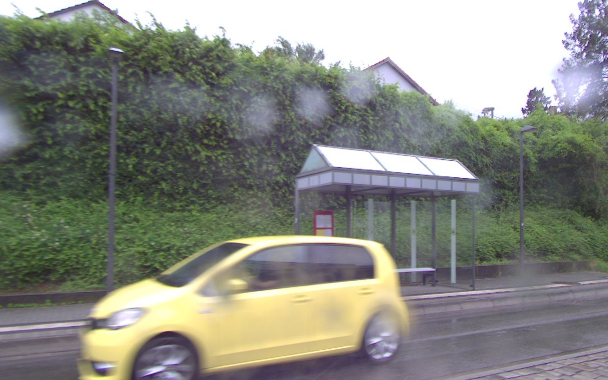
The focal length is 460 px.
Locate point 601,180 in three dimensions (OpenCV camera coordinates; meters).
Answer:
(12.35, -0.38, 18.60)

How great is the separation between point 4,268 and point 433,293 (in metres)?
7.84

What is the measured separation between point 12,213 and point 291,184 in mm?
6391

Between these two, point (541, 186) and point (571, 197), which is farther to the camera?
point (571, 197)

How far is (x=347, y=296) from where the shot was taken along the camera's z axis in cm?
496

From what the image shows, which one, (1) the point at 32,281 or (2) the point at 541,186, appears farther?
(2) the point at 541,186

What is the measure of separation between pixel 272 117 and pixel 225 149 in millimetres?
1457

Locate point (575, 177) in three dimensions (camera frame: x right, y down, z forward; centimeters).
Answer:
(1151, -52, 1905)

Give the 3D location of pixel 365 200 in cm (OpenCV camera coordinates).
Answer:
(189, 30, 1396)

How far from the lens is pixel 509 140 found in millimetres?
17082

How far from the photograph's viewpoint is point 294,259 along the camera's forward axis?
4898 mm

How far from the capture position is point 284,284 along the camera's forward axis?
4.55 m

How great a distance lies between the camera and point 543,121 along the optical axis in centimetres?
1861

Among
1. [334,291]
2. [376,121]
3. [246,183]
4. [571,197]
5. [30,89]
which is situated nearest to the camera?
[334,291]

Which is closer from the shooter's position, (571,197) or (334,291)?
(334,291)

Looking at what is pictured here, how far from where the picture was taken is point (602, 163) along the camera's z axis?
65.9 feet

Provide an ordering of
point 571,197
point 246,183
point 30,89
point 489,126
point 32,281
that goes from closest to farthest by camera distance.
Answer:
point 32,281 → point 30,89 → point 246,183 → point 489,126 → point 571,197

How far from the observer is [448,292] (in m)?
9.71

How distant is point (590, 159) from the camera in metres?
17.7

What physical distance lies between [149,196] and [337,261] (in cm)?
711

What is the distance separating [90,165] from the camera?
35.7 feet

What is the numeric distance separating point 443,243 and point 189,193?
735 cm

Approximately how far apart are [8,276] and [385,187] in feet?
27.4
